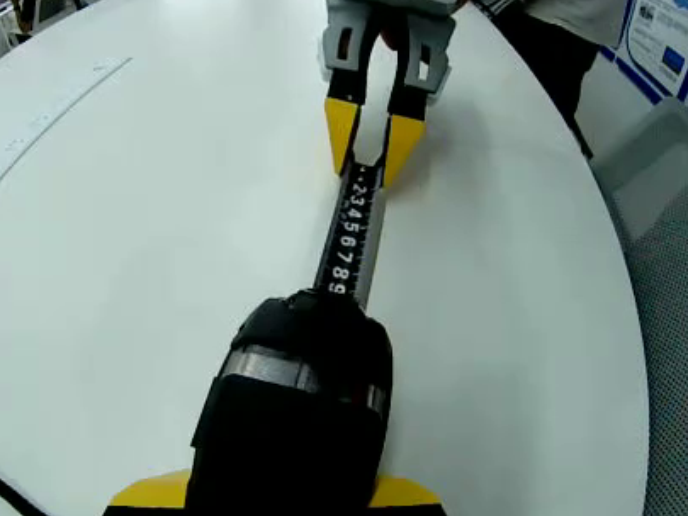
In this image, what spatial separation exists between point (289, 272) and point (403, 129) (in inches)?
4.42

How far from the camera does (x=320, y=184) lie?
0.242m

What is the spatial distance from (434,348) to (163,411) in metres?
0.139

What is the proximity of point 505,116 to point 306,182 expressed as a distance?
260 millimetres

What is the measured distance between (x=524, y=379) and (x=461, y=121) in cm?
24.8

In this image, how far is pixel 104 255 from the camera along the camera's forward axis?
0.618ft

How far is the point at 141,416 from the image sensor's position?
0.454ft

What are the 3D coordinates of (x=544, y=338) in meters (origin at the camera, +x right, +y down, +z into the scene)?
(0.125, 0.045, 0.194)

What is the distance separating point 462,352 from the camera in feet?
0.595

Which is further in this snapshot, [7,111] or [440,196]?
[7,111]

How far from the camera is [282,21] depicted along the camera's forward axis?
471 millimetres

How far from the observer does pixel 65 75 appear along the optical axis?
0.361 metres

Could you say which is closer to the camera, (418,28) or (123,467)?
(123,467)

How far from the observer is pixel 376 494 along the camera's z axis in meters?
0.084

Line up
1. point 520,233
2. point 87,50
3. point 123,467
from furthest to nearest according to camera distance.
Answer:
point 87,50, point 520,233, point 123,467

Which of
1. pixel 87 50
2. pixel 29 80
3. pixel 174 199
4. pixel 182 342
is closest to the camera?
pixel 182 342

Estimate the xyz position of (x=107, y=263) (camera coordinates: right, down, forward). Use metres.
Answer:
(-0.142, 0.000, 0.185)

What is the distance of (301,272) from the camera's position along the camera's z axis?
198 millimetres

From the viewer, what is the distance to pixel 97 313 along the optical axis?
166 millimetres

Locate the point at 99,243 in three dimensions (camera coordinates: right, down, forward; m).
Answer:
(-0.156, -0.013, 0.193)

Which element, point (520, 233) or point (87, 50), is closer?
point (520, 233)

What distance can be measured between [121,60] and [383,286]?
470mm

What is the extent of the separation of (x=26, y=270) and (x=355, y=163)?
9.52 inches
